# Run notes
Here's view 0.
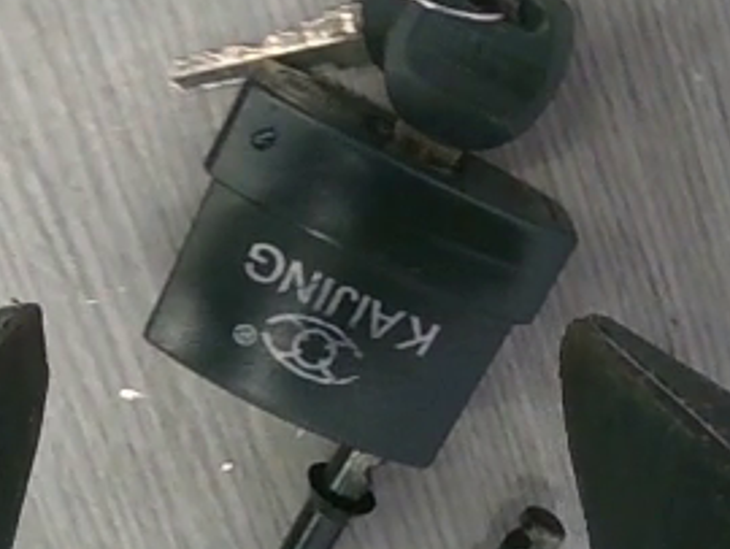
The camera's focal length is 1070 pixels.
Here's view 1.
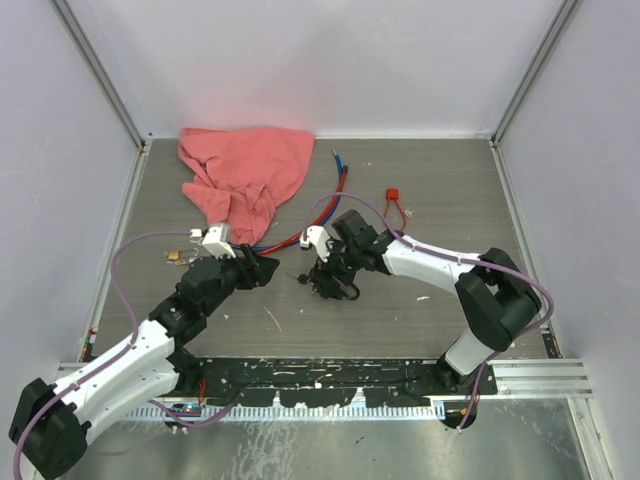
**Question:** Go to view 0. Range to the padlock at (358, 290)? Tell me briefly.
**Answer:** Approximately 16.2 cm.

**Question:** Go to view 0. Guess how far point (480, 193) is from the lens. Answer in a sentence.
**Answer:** It's 15.9 cm away.

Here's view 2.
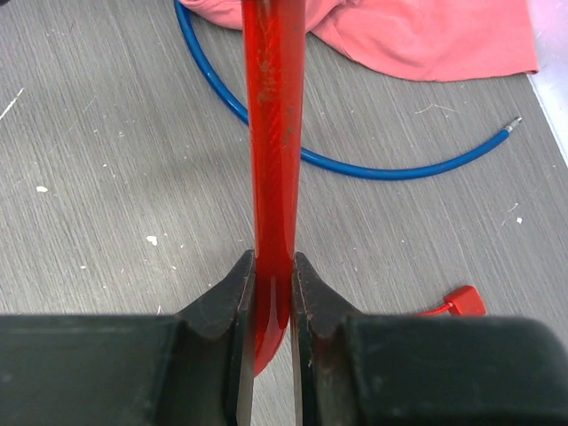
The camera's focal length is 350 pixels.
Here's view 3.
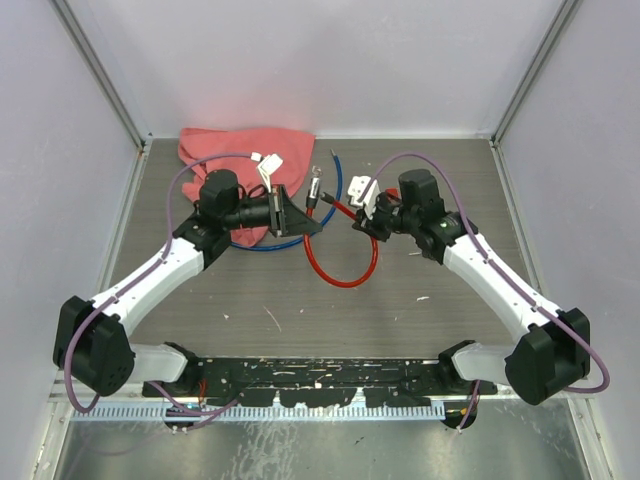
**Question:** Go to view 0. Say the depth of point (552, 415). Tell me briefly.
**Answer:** Estimated at 19.3 cm.

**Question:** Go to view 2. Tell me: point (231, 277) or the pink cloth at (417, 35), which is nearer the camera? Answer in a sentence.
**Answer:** Point (231, 277) is nearer the lens.

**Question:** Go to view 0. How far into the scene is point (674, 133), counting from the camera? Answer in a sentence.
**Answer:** Its depth is about 17.8 cm.

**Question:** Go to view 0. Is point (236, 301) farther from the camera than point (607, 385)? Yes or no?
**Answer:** Yes.

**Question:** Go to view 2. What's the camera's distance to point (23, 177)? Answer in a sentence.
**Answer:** The camera is 30.7 cm from point (23, 177).

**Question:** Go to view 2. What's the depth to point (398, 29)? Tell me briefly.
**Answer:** 40.0 cm.

